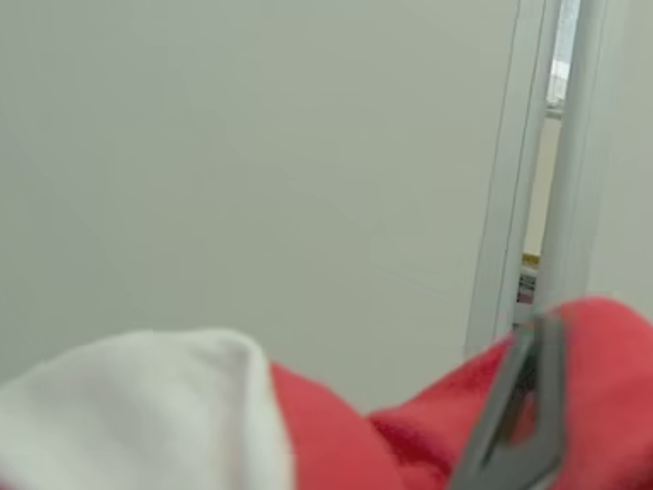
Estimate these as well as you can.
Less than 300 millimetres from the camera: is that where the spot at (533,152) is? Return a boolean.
False

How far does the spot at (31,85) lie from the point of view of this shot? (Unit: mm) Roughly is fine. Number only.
557

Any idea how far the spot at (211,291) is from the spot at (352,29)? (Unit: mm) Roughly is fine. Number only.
189

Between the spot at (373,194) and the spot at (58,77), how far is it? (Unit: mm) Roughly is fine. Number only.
191

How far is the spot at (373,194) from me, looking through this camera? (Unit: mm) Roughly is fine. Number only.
556

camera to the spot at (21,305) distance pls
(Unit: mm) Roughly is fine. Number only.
543

